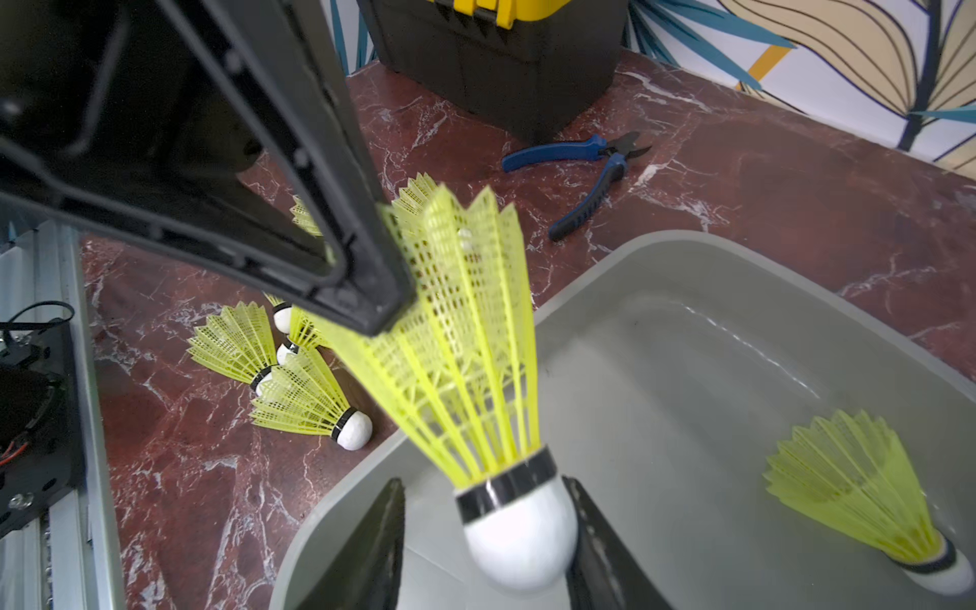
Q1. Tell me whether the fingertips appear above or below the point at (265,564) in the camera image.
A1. Above.

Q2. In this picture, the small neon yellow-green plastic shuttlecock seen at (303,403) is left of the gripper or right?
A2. Left.

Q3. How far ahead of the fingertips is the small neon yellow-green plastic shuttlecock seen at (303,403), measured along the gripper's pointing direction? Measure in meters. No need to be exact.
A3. About 0.14 m.

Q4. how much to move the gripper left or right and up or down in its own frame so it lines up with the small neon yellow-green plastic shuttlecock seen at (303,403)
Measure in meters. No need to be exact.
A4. Left by 0.14 m; down by 0.10 m.

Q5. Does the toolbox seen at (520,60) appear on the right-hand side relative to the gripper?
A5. Yes.

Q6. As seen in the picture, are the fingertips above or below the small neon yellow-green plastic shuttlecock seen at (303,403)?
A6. Below.

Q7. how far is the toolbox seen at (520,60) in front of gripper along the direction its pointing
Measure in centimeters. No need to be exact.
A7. About 31 cm.

